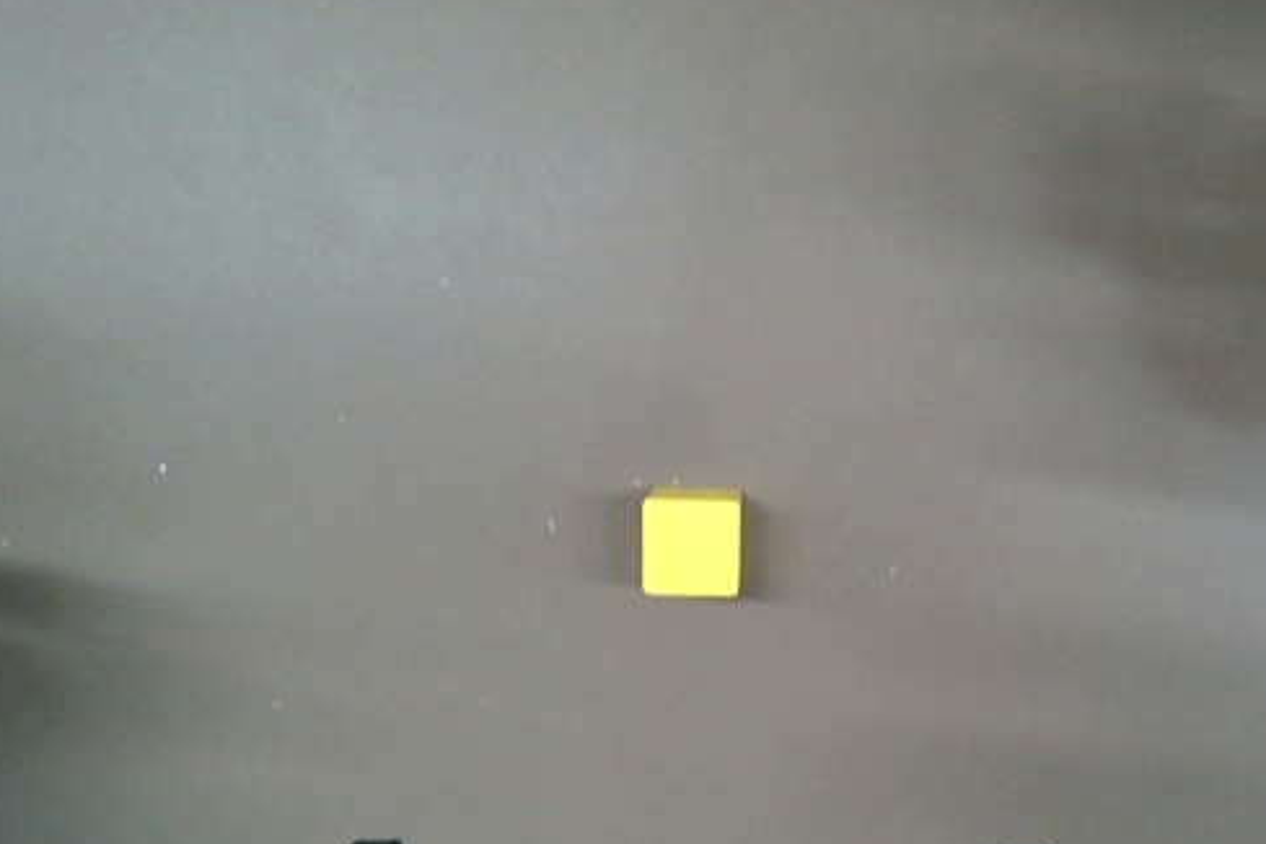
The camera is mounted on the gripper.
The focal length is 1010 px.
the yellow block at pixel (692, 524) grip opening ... 4.9 cm
